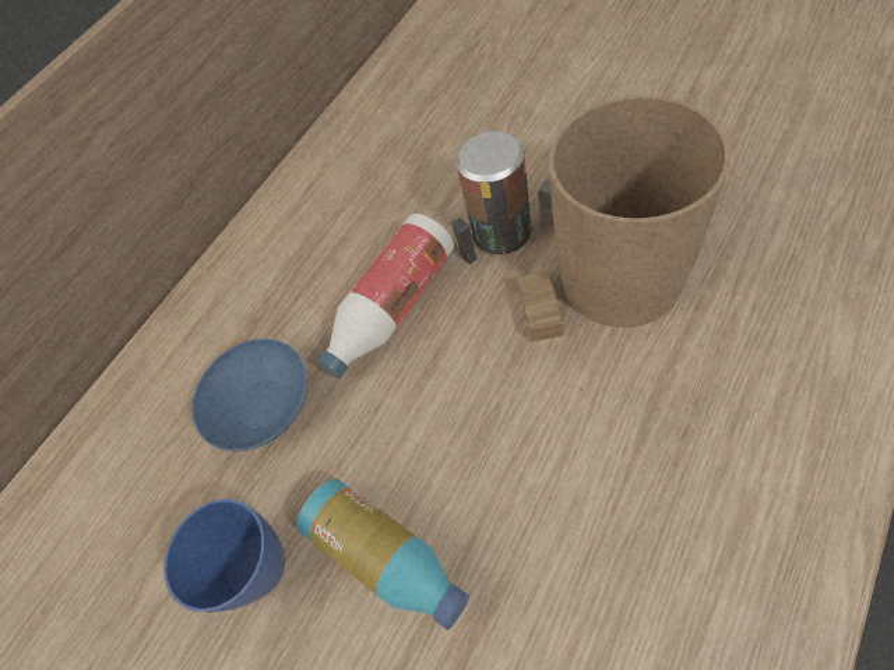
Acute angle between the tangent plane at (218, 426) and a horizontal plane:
39 degrees
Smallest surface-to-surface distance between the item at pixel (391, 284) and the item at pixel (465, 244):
0.5 centimeters
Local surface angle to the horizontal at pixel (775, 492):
0 degrees
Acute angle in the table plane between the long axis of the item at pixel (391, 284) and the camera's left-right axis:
57 degrees
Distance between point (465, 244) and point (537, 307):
10.7 centimeters
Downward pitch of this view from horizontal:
59 degrees
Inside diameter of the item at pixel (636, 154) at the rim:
12.8 centimeters
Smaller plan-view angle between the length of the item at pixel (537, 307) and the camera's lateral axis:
83 degrees
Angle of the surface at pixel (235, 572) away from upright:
89 degrees
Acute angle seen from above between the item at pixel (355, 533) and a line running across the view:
35 degrees
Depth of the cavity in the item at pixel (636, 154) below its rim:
16.8 centimeters
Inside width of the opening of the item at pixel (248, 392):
11.7 centimeters
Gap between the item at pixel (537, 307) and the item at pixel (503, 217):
4.8 centimeters
